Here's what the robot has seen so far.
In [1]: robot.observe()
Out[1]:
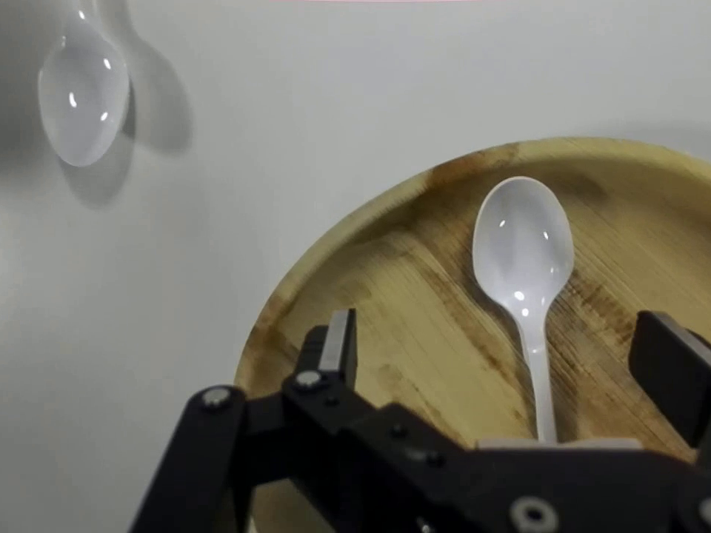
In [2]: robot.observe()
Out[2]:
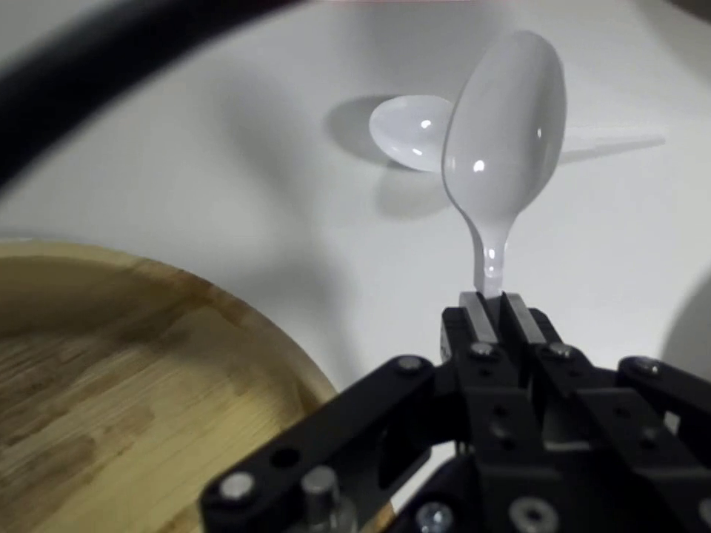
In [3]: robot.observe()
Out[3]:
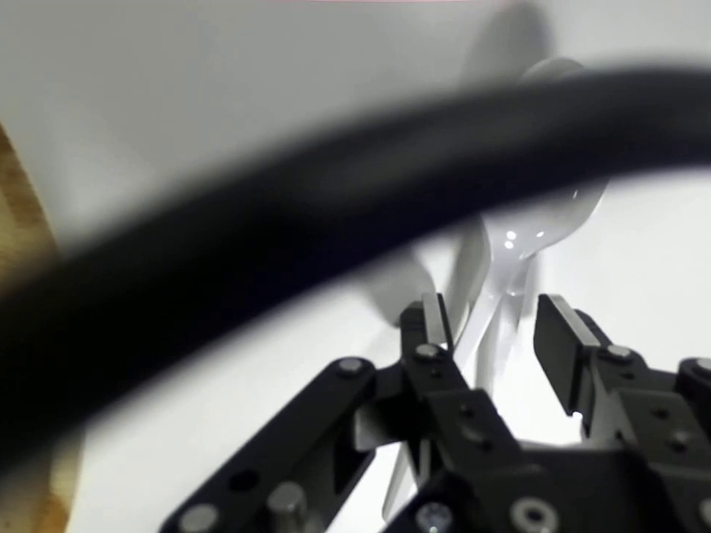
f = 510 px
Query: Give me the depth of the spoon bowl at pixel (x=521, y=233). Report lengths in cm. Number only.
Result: 16.3
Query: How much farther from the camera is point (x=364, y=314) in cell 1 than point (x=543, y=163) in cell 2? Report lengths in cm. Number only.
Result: 4.9
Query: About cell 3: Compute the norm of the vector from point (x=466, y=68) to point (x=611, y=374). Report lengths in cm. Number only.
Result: 9.4
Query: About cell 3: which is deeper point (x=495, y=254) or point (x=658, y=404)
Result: point (x=495, y=254)
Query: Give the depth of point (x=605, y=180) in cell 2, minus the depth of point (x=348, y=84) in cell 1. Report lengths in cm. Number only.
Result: 4.5
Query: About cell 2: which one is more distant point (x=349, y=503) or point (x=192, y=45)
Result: point (x=192, y=45)
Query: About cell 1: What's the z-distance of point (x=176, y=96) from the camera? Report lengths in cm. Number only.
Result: 21.5
